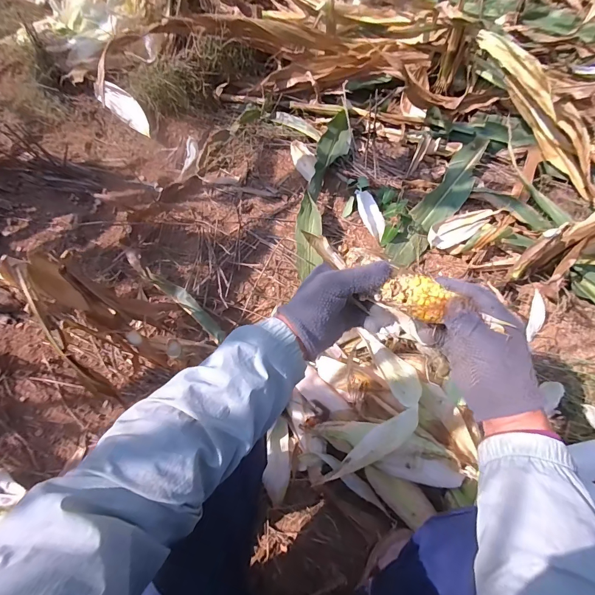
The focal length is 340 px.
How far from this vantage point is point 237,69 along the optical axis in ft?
3.825

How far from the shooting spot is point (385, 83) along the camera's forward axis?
46.76 inches

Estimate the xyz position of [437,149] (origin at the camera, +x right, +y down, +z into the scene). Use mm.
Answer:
(440, -465, 1082)

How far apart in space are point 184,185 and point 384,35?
3.013 ft

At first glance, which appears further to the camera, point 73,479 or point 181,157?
point 181,157

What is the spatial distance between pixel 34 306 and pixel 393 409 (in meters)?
0.617

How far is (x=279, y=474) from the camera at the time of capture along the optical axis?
0.680 m

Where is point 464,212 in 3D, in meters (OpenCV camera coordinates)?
(0.485, -0.248, 0.995)

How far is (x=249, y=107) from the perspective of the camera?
1.133 meters

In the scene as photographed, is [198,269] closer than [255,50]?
Yes

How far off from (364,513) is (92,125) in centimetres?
135.0

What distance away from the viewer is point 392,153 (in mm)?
1153

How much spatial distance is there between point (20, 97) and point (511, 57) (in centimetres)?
151.9

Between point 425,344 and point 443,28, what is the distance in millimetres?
1199

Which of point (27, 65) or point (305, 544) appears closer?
point (305, 544)

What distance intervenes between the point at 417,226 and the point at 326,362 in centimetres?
50.1

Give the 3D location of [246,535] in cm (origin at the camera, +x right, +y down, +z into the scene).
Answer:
(-9.2, 43.2, 62.3)

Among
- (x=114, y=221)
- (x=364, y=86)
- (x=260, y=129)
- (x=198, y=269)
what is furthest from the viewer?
(x=364, y=86)

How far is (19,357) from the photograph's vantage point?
31.54 inches

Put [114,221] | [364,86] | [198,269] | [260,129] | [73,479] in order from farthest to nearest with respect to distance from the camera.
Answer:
[364,86], [260,129], [114,221], [198,269], [73,479]

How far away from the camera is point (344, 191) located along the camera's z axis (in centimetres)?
101.6

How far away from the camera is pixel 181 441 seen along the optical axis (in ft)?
0.823

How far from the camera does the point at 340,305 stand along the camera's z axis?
337 millimetres
